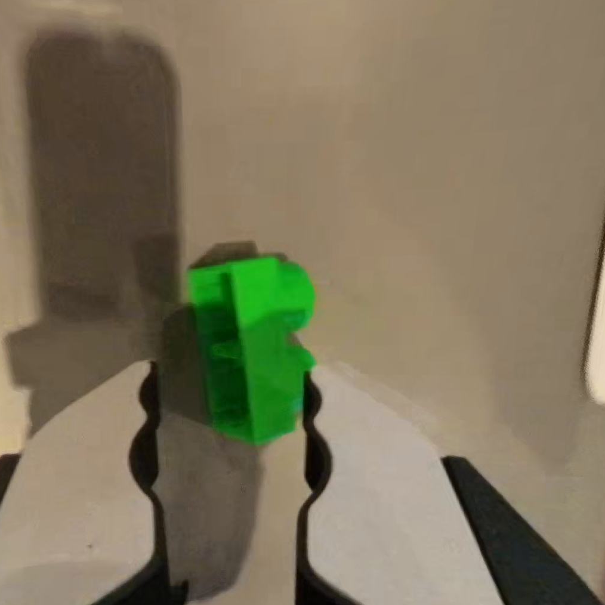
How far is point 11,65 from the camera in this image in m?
0.154

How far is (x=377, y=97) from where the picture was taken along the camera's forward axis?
23.3cm

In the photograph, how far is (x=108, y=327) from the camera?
6.62 inches

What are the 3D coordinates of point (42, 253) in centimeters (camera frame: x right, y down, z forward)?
(-8.8, -1.5, 15.7)

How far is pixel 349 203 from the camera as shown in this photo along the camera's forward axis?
0.226 metres

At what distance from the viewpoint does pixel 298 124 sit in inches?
8.34

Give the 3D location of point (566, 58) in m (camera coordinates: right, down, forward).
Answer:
(0.127, -0.115, 0.299)

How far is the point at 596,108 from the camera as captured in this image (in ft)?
1.036

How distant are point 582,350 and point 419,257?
5.80 inches

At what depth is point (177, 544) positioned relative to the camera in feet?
0.591

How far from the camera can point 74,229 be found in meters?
0.163

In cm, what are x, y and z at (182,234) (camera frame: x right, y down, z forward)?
(-4.7, -2.3, 18.4)

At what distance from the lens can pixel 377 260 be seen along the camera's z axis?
23.6cm
